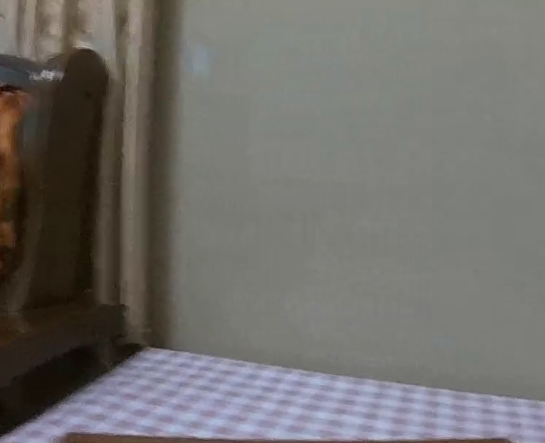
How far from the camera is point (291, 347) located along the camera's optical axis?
0.691 meters

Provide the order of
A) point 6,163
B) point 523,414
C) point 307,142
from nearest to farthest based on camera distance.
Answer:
1. point 523,414
2. point 6,163
3. point 307,142

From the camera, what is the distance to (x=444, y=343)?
0.627 m

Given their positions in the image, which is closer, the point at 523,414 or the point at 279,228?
the point at 523,414

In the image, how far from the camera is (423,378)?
2.085 feet

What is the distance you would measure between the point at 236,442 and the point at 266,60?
501 mm

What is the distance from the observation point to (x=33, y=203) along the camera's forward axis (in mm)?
599

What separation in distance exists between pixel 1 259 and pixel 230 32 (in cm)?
41.0

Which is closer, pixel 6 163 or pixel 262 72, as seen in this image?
pixel 6 163

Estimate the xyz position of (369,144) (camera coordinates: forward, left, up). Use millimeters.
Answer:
(654, -116, 95)

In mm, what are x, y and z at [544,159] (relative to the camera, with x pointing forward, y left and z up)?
(585, -315, 85)

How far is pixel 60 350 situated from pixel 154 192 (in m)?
0.275

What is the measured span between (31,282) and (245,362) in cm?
27.6

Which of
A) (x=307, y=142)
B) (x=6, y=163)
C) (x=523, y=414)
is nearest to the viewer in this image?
(x=523, y=414)

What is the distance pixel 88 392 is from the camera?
21.00 inches

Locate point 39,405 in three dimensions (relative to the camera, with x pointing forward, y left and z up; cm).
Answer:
(55.4, 26.6, -19.8)

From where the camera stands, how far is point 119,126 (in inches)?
27.75

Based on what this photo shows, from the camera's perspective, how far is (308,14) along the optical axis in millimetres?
674

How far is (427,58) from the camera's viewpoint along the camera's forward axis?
0.628 meters

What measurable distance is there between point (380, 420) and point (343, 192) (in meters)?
0.284

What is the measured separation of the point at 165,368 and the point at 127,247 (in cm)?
17.7

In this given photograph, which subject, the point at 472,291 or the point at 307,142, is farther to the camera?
the point at 307,142

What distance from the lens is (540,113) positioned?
0.585 metres
